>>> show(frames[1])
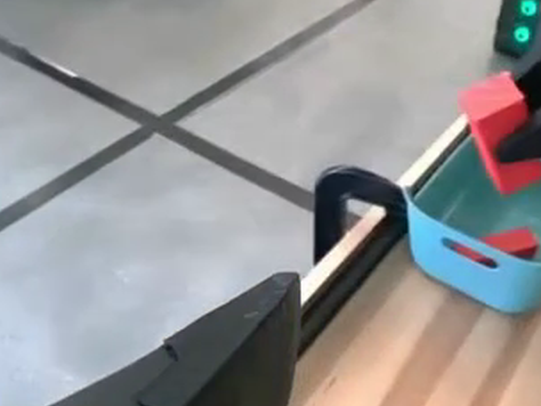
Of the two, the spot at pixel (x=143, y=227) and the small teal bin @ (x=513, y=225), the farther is the spot at pixel (x=143, y=227).
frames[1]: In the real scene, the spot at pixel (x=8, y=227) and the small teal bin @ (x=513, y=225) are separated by 1.63 m, point to point.
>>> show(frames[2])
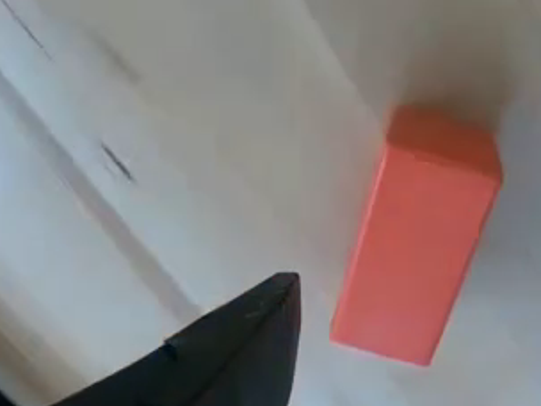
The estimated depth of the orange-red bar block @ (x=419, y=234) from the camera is 0.14 m.
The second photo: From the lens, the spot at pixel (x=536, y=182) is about 0.15 m away.
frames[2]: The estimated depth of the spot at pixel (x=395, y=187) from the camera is 0.13 m.
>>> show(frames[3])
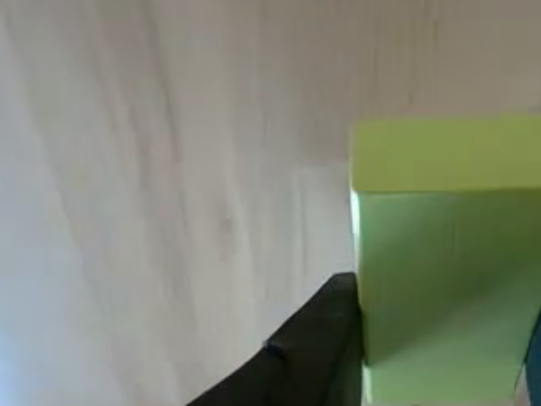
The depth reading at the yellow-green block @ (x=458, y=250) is 0.07 m.
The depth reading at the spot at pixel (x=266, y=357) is 0.07 m.
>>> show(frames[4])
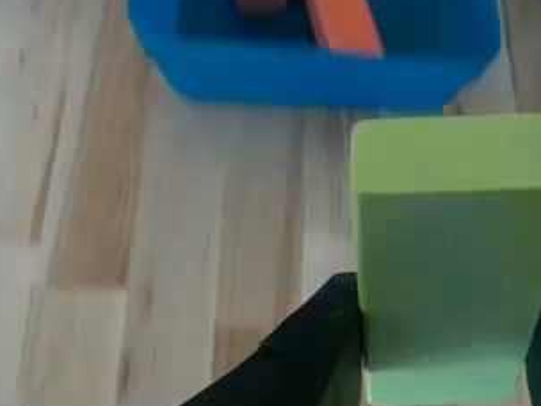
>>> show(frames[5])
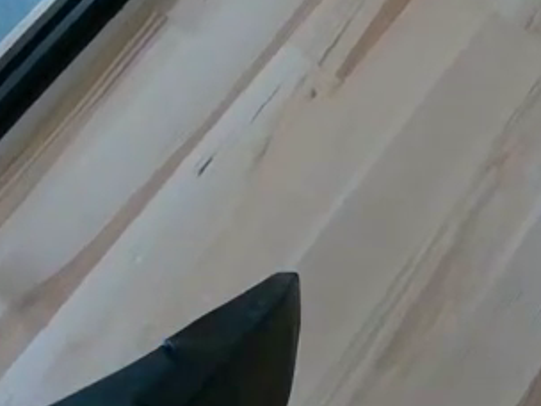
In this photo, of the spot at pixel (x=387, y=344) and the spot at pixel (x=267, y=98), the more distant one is the spot at pixel (x=267, y=98).
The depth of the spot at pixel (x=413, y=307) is 0.29 m.
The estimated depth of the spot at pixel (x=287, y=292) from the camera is 0.10 m.
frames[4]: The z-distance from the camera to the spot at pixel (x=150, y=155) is 0.33 m.
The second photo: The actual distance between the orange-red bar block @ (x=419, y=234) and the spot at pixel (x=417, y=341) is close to 0.03 m.
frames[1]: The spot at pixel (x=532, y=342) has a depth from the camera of 0.42 m.
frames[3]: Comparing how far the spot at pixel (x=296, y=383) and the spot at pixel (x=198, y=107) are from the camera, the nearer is the spot at pixel (x=296, y=383).
